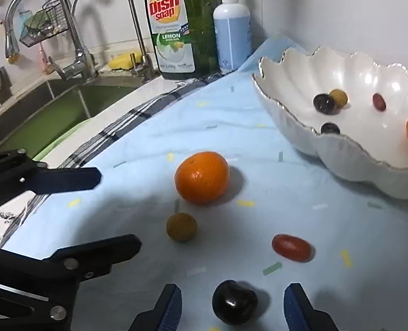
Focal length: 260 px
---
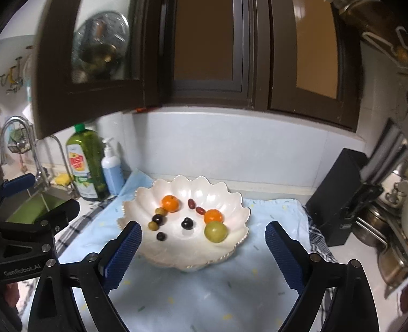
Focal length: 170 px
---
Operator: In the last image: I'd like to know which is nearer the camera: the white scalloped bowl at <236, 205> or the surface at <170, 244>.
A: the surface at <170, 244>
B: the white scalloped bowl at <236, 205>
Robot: A
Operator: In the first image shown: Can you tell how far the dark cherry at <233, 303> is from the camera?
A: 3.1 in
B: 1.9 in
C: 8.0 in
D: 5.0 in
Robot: D
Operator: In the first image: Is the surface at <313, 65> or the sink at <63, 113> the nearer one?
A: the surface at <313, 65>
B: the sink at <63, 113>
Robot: A
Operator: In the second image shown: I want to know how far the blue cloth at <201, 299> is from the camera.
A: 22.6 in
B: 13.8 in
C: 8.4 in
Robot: C
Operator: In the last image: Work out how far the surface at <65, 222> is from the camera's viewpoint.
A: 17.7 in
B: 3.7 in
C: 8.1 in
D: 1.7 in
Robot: B
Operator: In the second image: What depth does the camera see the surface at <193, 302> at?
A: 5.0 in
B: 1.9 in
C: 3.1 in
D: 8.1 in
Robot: D
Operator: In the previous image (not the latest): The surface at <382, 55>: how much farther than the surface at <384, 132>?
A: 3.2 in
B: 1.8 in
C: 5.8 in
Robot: B
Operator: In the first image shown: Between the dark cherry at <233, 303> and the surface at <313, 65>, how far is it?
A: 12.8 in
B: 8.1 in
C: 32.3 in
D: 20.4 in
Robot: A
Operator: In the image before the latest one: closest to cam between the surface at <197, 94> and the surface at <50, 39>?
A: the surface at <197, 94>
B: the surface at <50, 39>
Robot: A
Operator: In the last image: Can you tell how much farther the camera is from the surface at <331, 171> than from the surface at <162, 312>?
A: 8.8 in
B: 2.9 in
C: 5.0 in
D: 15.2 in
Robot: C
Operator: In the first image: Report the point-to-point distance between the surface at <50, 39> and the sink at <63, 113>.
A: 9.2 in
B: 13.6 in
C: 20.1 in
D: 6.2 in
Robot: C
